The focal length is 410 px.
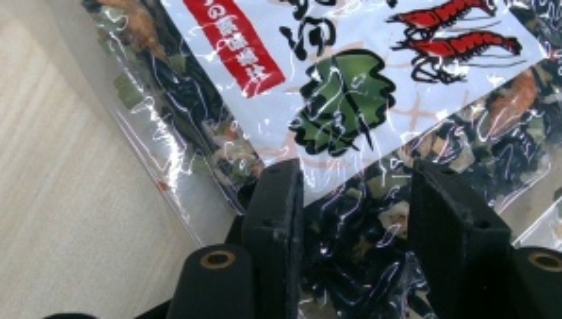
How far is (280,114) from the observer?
11.5 centimetres

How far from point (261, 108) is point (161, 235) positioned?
0.046 meters

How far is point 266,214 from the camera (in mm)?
73

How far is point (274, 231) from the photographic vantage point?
6.8 centimetres

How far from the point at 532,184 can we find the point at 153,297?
4.35 inches

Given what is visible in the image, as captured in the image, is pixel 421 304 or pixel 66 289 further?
pixel 66 289

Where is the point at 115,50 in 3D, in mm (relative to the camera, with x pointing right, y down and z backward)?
(-47, -31, -122)

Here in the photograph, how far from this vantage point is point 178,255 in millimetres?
119

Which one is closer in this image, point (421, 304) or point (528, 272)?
point (528, 272)

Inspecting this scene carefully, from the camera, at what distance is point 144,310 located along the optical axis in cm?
11.5

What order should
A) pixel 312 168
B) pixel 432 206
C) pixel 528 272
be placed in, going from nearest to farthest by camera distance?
1. pixel 528 272
2. pixel 432 206
3. pixel 312 168

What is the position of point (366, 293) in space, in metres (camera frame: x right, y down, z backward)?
(0.020, 0.031, -0.092)

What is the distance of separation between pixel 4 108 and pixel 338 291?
0.367 ft

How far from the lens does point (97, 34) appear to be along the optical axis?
13.8 cm

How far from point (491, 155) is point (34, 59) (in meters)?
0.143

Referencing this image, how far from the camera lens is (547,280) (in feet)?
0.190

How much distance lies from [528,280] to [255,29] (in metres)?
0.097

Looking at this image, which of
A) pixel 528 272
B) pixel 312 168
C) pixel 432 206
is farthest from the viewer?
pixel 312 168

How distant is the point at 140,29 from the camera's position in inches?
4.83

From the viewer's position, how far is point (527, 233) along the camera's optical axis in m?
0.106

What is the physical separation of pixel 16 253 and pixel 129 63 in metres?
0.061

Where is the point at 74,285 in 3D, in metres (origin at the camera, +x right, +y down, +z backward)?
(-0.056, 0.034, -0.116)

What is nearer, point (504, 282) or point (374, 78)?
point (504, 282)
